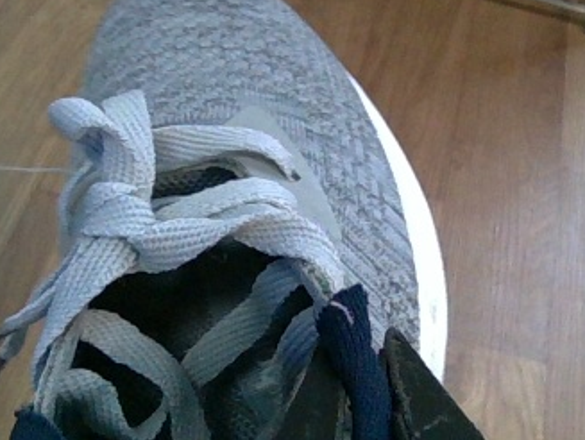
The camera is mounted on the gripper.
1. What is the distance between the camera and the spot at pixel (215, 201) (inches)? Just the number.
4.8
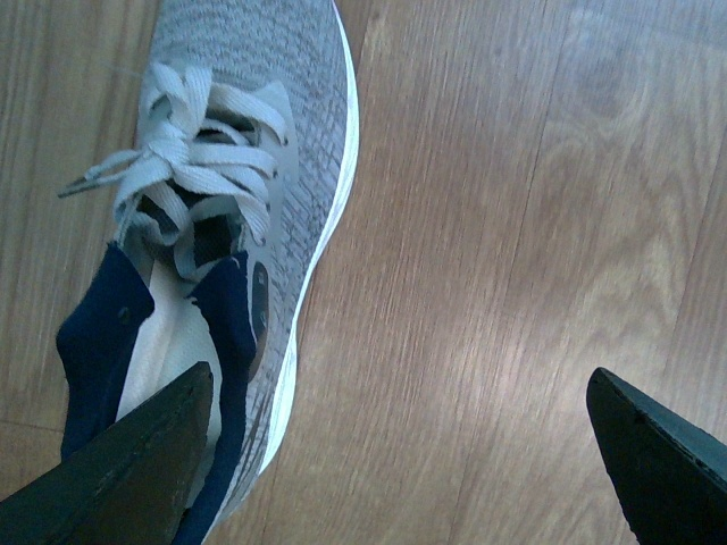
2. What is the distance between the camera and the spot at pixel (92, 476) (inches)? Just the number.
2.5
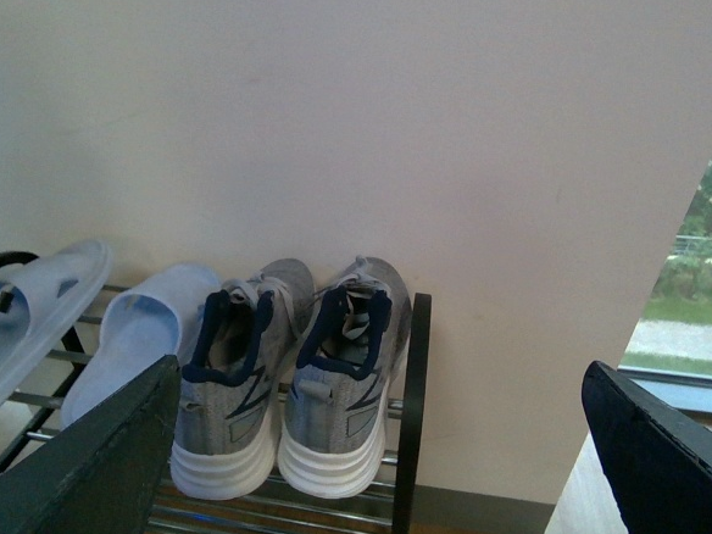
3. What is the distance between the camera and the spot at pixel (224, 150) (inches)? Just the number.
20.5
